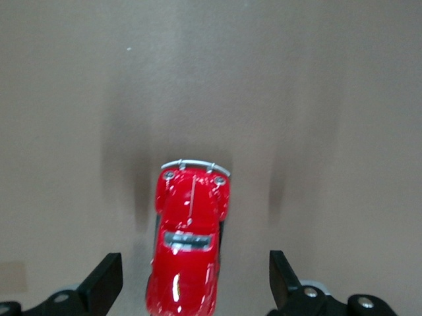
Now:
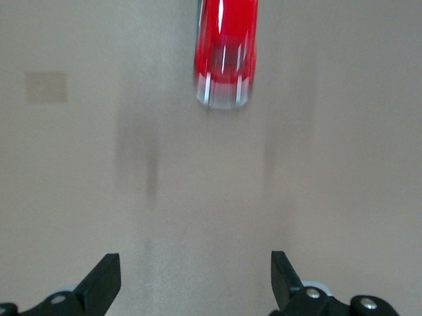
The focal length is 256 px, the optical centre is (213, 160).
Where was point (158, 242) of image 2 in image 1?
out of view
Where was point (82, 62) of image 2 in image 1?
[42, 254]
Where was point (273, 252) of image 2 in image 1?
on the gripper
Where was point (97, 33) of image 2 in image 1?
[57, 223]
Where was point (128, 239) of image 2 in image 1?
out of view
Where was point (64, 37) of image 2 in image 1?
[22, 229]
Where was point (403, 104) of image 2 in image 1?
[411, 284]
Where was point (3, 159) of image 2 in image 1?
out of view
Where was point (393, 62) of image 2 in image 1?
[399, 239]
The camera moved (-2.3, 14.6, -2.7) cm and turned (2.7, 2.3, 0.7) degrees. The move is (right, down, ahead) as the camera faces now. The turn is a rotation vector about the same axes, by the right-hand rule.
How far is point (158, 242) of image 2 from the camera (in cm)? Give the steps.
Match in image 1: out of view, so can't triangulate
Estimated depth ≈ 20.3 cm
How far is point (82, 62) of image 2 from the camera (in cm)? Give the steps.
Match in image 1: (42, 254)
Lens distortion: small
Without the rotation = (42, 254) rotated by (-2.7, -2.3, -0.7) degrees = (25, 273)
Parallax in y = 273 − 62 = 211 px
Pixels from centre = 273 − 160 = 113 px
Depth = (focal length × move down − pixels from centre × move ahead) ÷ parallax = (256 × 14.6 − 113 × (-2.7)) ÷ 211 = (3737.6 − (-305.1)) ÷ 211 = 4042.7 ÷ 211 = 19.2 cm
